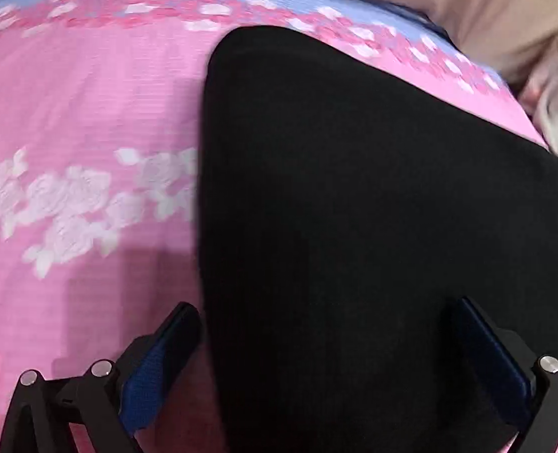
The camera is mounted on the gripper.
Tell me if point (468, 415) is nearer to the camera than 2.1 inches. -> No.
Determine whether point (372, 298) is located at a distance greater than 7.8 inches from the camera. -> No.
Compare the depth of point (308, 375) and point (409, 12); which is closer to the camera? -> point (308, 375)
